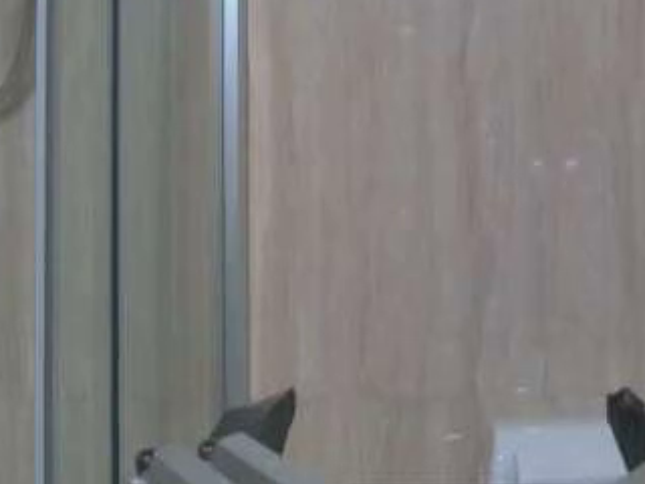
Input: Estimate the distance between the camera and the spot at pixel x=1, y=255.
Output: 1029 mm
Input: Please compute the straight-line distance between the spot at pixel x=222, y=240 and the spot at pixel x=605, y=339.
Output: 597 mm
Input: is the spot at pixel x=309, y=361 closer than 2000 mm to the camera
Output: Yes
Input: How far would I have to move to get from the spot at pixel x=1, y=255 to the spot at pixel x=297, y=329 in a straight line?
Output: 433 mm
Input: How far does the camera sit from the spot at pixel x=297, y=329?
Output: 1047 mm
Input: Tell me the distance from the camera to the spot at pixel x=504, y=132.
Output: 999 mm
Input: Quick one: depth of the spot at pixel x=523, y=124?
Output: 994 mm
